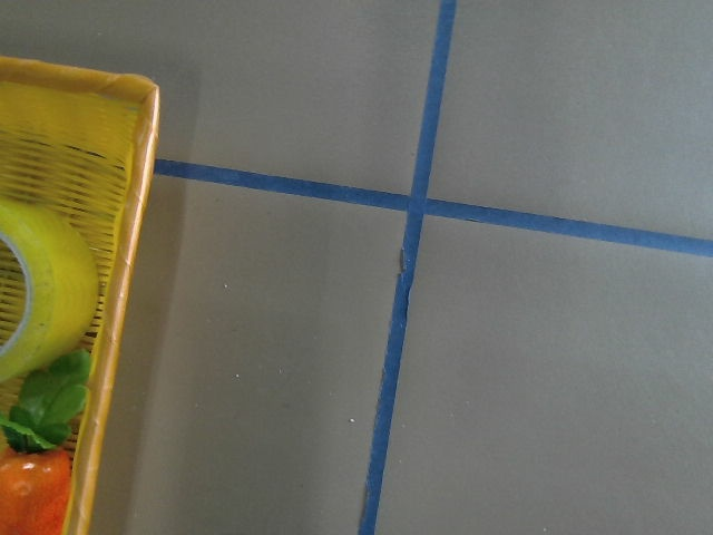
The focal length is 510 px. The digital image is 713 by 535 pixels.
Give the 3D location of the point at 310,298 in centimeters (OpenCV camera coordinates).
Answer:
(-3.0, 2.1, 32.8)

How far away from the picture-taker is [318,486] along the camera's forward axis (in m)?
0.327

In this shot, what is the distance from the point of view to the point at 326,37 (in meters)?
0.331

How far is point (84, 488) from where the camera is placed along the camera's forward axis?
266 millimetres

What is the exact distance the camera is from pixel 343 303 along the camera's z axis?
32.8cm

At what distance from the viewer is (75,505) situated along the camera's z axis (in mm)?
268

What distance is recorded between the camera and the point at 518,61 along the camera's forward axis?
0.327m

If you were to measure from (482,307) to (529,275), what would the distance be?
0.035 m

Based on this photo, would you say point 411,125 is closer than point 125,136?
No

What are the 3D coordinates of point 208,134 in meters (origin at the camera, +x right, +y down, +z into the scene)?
(-0.096, -0.085, 0.332)

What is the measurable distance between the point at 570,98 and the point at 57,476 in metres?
0.383

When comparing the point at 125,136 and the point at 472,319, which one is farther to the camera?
the point at 472,319

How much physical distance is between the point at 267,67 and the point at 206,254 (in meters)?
0.127

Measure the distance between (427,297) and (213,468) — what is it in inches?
6.89

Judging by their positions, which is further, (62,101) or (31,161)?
(31,161)

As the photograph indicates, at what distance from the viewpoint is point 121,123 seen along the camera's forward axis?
11.41 inches

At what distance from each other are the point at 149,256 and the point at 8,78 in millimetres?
123

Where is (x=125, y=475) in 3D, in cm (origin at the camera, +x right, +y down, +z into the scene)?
(-14.9, 13.4, 33.0)

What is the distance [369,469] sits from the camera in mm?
326

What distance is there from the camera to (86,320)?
12.51 inches

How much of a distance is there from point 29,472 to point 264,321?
15.5cm
